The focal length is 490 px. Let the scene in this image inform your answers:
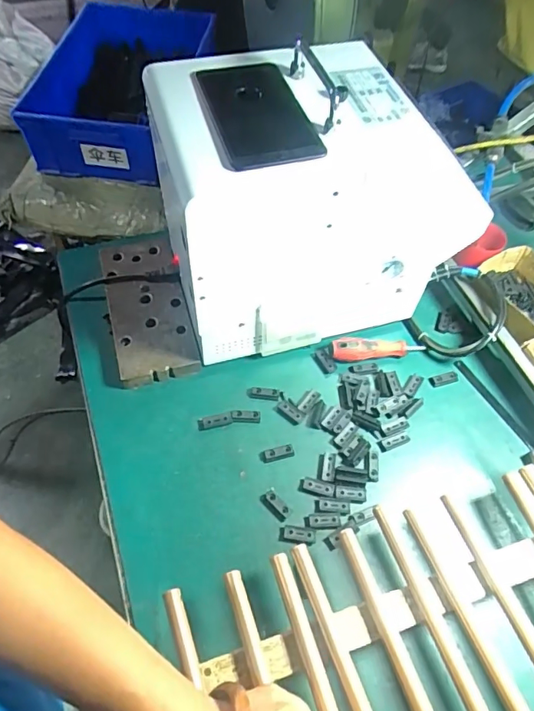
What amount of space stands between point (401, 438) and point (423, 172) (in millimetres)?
310

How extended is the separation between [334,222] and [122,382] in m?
0.342

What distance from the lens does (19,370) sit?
5.348 ft

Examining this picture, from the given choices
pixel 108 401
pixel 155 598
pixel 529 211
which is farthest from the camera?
pixel 529 211

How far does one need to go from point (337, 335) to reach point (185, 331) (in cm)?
20.6

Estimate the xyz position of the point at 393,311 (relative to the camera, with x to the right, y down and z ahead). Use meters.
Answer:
(0.172, -0.060, 0.664)

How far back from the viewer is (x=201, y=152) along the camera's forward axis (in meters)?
0.599

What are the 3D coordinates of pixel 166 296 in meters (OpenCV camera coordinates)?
(-0.141, -0.083, 0.690)

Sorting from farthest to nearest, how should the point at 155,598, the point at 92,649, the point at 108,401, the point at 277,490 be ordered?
the point at 108,401
the point at 277,490
the point at 155,598
the point at 92,649

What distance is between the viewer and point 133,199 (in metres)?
1.182

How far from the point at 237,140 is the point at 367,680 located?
531 mm

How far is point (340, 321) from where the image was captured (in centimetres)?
64.6

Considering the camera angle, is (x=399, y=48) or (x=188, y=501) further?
(x=399, y=48)

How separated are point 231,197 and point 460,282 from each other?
0.384 m

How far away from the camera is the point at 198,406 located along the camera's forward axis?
0.624 meters

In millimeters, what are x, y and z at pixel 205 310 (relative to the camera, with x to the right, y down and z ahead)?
(-68, -50, 544)

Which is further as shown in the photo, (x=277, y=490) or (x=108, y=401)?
(x=108, y=401)

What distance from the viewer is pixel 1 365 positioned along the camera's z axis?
64.25 inches

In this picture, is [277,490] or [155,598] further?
[277,490]

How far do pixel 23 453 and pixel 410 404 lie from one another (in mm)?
1281

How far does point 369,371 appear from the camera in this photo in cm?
65.7

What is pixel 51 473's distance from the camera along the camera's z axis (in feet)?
4.471

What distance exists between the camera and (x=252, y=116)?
47.8cm
